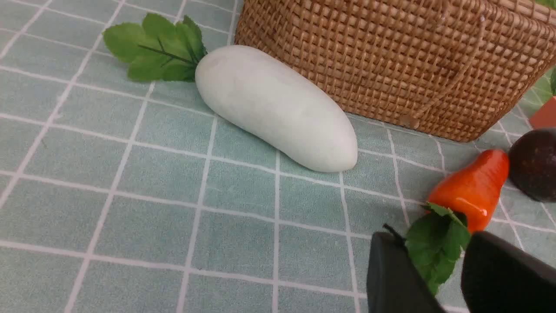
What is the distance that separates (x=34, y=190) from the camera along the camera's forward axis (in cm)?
19.6

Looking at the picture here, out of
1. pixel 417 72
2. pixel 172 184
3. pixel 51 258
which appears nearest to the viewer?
pixel 51 258

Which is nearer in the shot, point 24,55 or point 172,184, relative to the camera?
point 172,184

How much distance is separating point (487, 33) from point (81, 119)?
27.4 cm

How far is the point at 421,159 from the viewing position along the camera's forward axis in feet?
1.042

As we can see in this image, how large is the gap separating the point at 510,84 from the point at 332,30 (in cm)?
14.7

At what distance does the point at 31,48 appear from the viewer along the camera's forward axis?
10.28 inches

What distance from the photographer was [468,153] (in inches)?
13.58

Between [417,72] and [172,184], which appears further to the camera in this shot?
[417,72]

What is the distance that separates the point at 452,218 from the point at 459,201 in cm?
1.4

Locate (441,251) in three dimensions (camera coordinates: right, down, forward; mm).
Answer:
(93, 52, 228)

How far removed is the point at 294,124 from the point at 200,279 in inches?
4.24

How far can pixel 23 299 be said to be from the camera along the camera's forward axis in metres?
0.163

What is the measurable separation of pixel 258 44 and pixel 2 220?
8.17 inches

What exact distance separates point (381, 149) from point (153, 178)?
17.6 cm

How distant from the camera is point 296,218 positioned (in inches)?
9.33

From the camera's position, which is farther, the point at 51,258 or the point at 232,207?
the point at 232,207

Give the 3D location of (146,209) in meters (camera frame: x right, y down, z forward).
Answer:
(-0.072, 0.026, 0.209)

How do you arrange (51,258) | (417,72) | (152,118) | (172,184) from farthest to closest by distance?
(417,72)
(152,118)
(172,184)
(51,258)

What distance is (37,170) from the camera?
204 millimetres

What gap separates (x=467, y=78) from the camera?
302mm

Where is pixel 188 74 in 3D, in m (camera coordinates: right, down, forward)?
(-0.068, -0.063, 0.288)

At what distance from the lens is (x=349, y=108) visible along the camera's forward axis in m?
0.324
